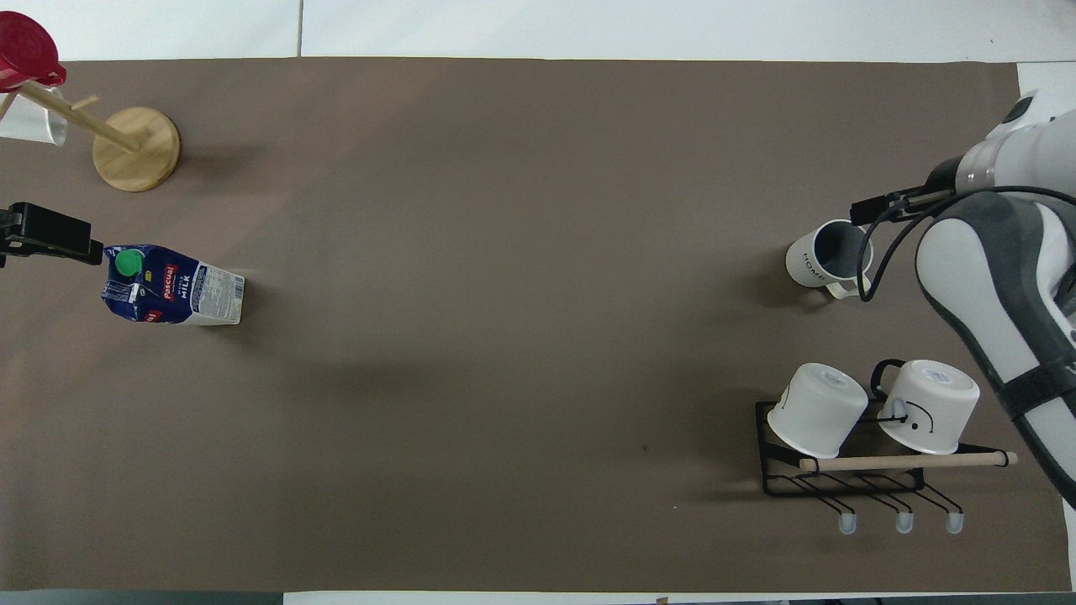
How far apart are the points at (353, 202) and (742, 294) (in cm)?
60.2
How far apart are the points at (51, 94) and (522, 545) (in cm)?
85.0
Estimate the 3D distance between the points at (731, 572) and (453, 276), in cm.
58.3
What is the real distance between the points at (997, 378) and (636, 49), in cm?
69.2
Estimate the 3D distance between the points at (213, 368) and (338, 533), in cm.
30.2
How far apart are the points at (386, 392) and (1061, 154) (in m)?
0.783
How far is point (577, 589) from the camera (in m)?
0.813
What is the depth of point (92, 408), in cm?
84.2
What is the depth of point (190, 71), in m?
0.900
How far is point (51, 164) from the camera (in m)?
0.886
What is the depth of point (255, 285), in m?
0.852
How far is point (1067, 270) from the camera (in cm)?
40.7
